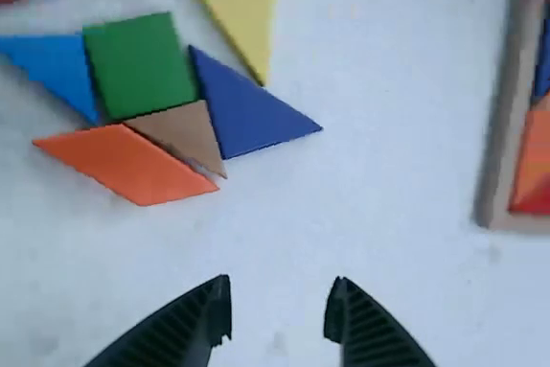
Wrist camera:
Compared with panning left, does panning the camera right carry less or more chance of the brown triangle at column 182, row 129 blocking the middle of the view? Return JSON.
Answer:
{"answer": "less"}
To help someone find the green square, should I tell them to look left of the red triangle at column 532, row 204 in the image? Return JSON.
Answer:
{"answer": "yes"}
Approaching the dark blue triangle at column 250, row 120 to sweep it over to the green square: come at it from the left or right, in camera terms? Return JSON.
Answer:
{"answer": "right"}
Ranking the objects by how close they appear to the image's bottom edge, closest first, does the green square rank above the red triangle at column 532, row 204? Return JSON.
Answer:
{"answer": "no"}
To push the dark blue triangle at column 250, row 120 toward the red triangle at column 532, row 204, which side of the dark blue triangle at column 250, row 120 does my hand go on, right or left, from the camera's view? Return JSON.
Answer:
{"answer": "left"}
